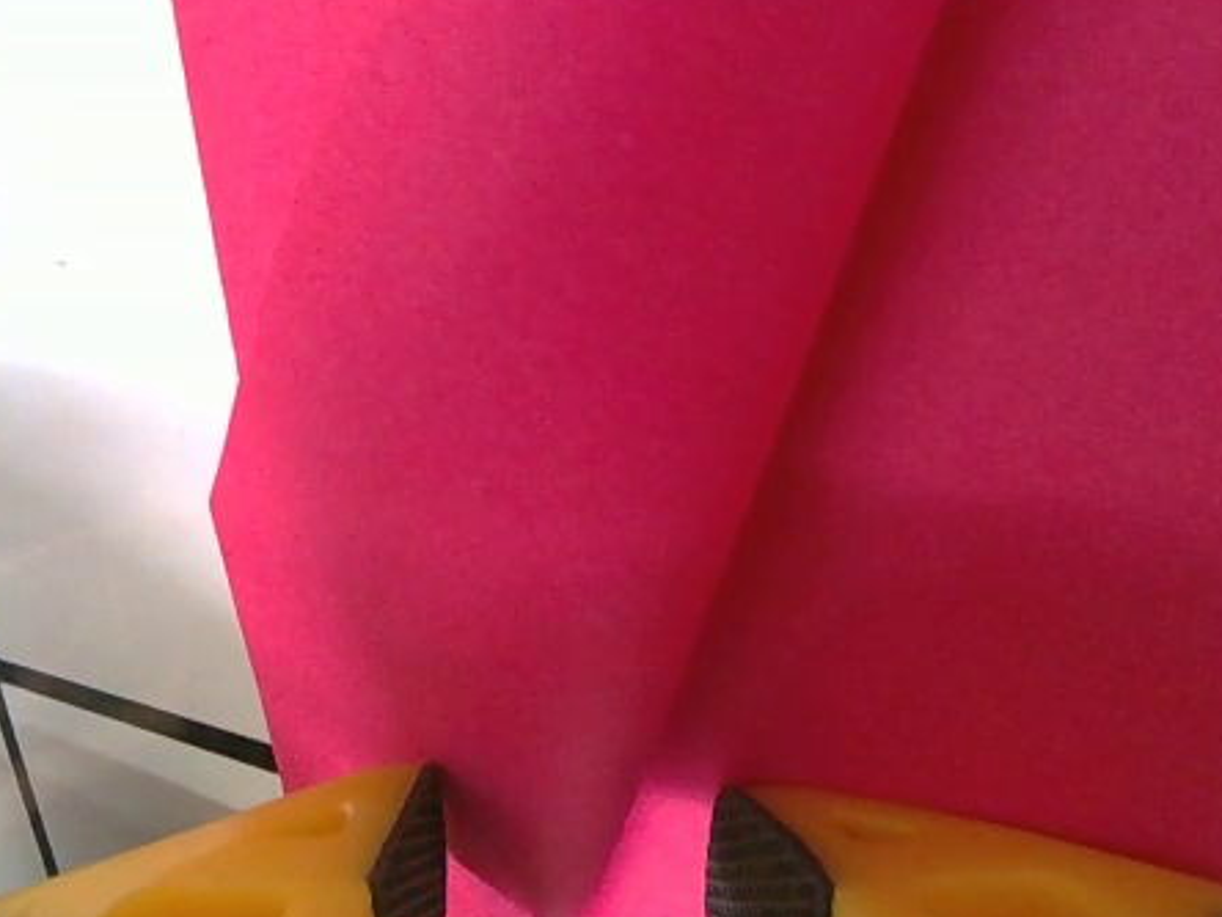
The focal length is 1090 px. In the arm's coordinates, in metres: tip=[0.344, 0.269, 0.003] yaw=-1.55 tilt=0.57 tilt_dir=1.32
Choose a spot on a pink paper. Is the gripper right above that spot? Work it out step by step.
Pink paper: pixel (749, 389)
Spot straight below the gripper: (603, 815)
Gap right in the picture ≈ 0.013 m
Gap up in the picture ≈ 0.040 m
Picture right, in the arm's axes = (cos(yaw), sin(yaw)) = (cos(-1.55), sin(-1.55)) = (0.021, -1.000)
Picture up, in the arm's axes = (-sin(yaw), cos(yaw)) = (1.000, 0.021)
Move = gap right · picture right + gap up · picture up = 0.013 · (0.021, -1.000) + 0.040 · (1.000, 0.021) = (0.040, -0.012) m
Goal = tip + move = (0.344, 0.269) + (0.040, -0.012) = (0.384, 0.257) m
Length of the move = √(0.040² + (-0.012)²) = 0.042 m
Lined up (within 0.02 m)? 0.042 ≥ 0.02, so no
